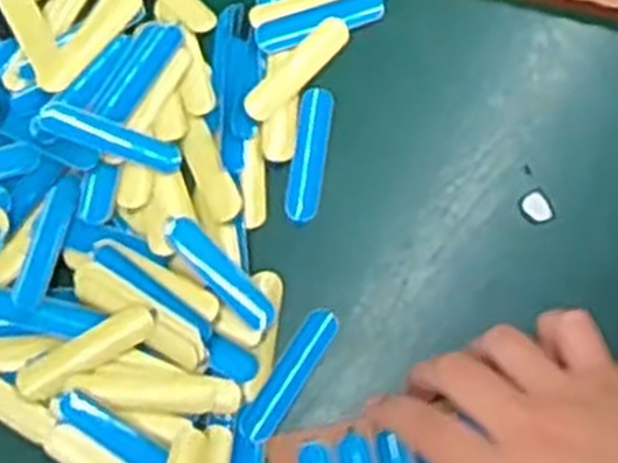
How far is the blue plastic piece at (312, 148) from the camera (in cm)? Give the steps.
Edge pixels: (320, 88), (298, 224)
Physical size ≈ 6.4 cm
Size in pixels = √((320 − 298)² + (224 − 88)²) = 138 px
Focal length ≈ 990 px
Depth = focal length × physical size ÷ size in pixels = 990 × 6.4 ÷ 138 = 45.9 cm
